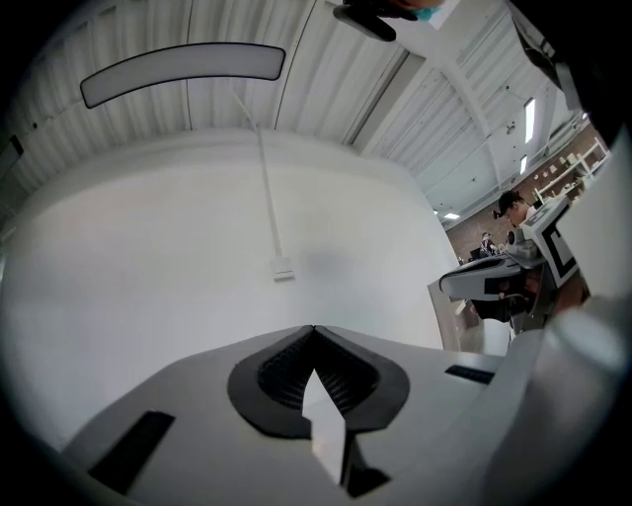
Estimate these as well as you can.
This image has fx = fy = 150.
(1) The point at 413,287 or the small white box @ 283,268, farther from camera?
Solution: point at 413,287
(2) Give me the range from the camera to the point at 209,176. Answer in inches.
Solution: 26
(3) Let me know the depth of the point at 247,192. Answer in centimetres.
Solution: 71
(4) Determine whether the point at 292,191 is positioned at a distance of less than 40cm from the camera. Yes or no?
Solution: No
